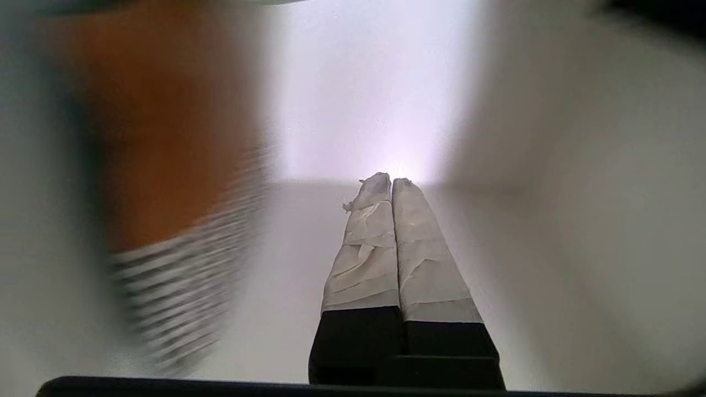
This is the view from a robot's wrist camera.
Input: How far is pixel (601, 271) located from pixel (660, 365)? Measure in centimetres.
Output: 17.6 cm
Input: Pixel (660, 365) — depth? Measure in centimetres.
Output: 56.8 cm
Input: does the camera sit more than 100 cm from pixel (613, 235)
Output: no
